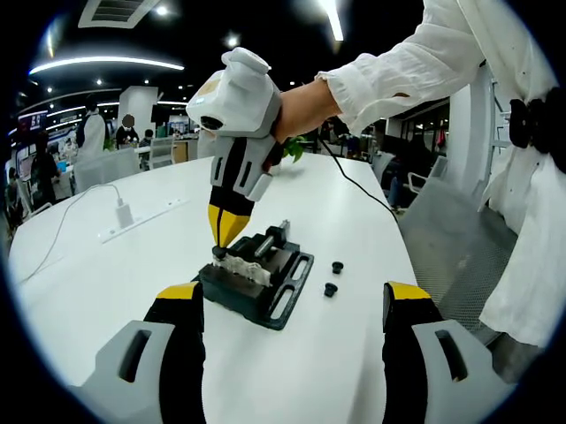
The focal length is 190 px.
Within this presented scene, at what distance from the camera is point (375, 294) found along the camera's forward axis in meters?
0.233

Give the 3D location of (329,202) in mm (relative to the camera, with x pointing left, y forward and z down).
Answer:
(-129, 594, -14)

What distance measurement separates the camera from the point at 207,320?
0.173 metres

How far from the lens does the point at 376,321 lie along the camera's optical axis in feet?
0.609

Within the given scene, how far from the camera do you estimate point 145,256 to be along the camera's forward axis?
25.0 centimetres

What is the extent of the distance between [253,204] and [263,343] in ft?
0.496

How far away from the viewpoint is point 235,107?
13.0 cm

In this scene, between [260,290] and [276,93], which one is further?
[260,290]

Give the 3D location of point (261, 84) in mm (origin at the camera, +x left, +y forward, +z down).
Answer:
(23, 131, -102)

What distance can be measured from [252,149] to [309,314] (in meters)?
0.200

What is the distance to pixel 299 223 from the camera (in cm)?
43.9

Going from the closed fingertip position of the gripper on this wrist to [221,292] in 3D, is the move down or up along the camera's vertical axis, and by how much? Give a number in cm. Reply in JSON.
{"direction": "down", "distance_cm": 3.8}

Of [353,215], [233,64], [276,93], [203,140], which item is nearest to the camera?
[233,64]

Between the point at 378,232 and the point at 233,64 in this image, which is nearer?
the point at 233,64

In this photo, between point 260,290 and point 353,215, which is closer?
point 260,290

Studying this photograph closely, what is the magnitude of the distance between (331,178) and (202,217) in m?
0.693

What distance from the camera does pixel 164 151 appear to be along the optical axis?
260.8cm

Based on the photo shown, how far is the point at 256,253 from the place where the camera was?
0.247 m

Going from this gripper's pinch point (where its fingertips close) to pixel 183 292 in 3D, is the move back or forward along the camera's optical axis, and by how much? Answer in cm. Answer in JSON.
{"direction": "back", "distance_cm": 3.0}

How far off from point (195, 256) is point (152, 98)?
6.383 m

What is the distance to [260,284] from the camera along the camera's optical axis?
7.48 inches

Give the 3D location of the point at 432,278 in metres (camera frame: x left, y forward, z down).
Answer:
(-0.252, 0.241, 0.127)

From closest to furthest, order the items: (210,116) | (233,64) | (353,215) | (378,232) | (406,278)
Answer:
(233,64), (210,116), (406,278), (378,232), (353,215)

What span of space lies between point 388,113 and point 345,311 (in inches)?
9.94

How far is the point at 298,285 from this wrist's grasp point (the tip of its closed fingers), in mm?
135

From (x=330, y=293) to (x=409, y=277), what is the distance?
0.162m

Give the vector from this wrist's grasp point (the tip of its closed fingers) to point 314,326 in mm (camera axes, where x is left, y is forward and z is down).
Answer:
(-26, 69, 81)
